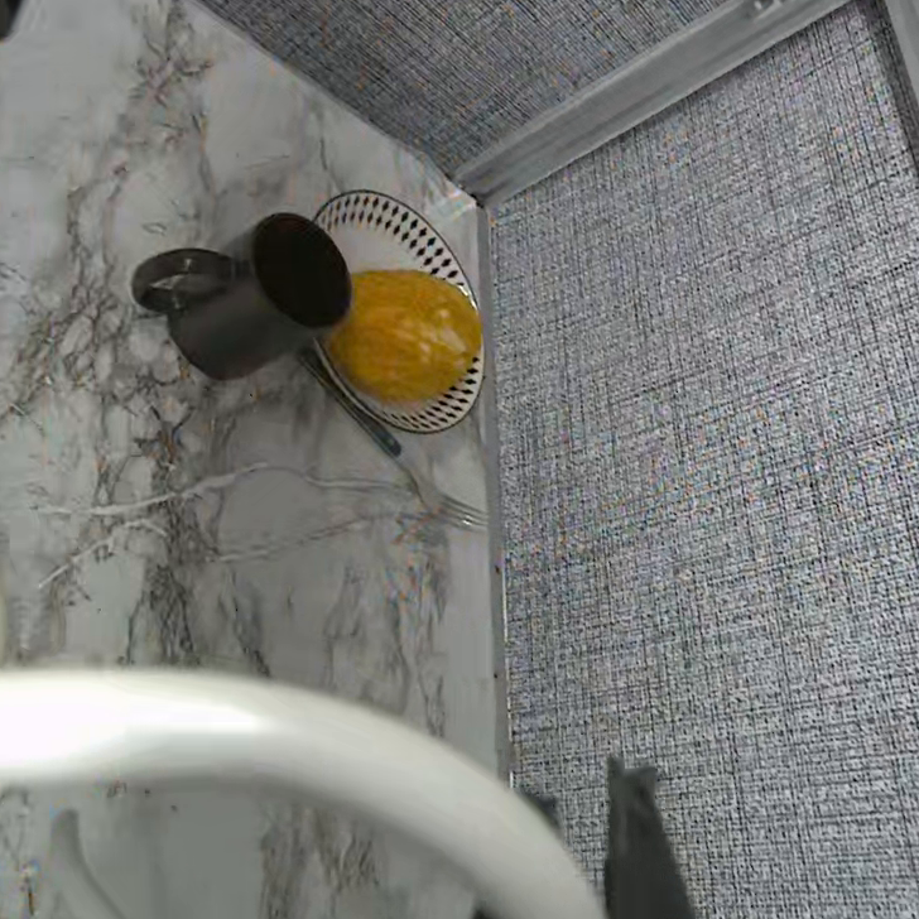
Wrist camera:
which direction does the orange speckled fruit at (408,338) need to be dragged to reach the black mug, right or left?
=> Left
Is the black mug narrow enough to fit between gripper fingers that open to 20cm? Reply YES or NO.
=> YES
